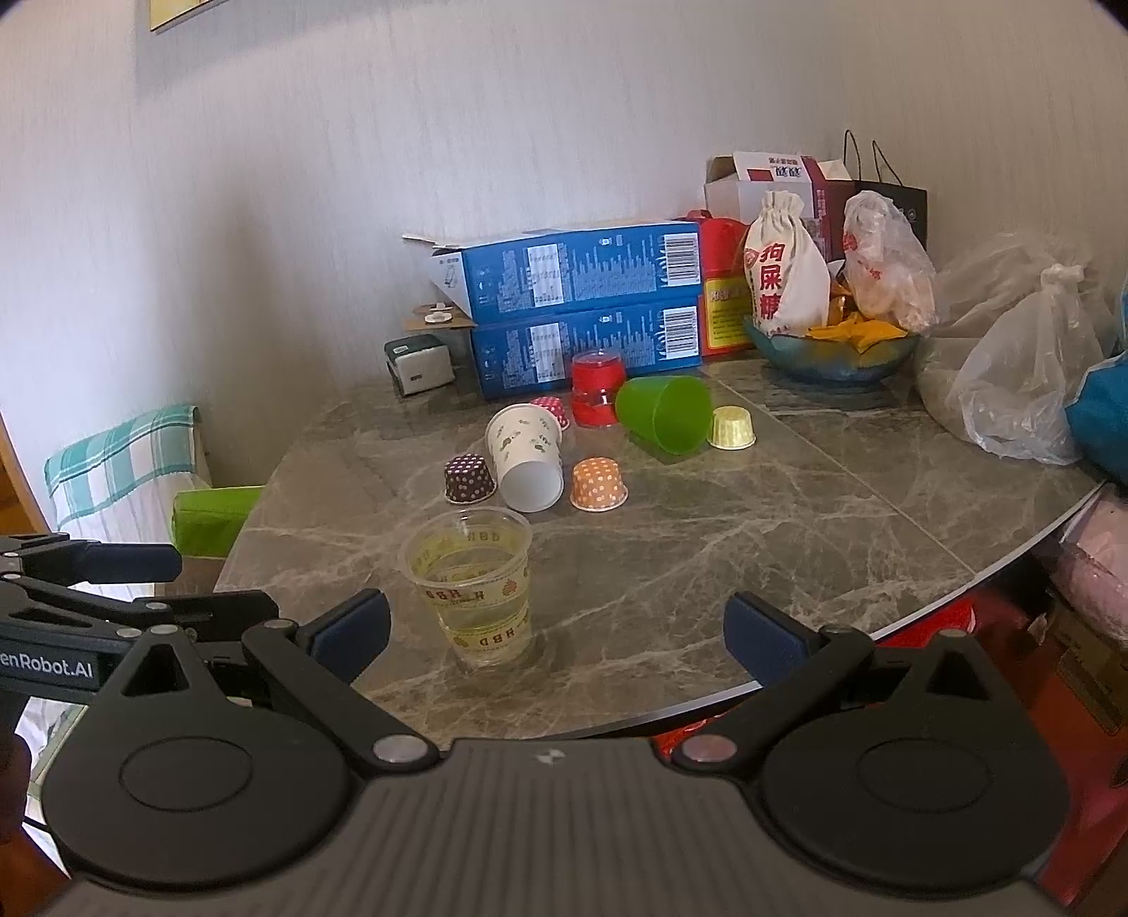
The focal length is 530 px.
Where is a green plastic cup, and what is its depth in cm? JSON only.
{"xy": [667, 412], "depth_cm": 48.0}
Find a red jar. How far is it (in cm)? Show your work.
Position in the image: (597, 374)
Edge pixels: (598, 350), (598, 426)
Size in pixels = 426 − 350 = 76 px
Actual size ≈ 8.4 cm
Distance from the camera = focal length × actual size ÷ size in pixels = 530 × 8.4 ÷ 76 = 58.6 cm
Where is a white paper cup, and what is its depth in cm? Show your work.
Position in the image: (522, 434)
Edge pixels: (492, 460), (560, 456)
Size in pixels = √((560 − 492)² + (460 − 456)²) = 68 px
Actual size ≈ 5.6 cm
Distance from the camera = focal length × actual size ÷ size in pixels = 530 × 5.6 ÷ 68 = 43.6 cm
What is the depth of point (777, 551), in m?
0.350
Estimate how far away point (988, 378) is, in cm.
40.1
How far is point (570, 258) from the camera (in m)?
0.620
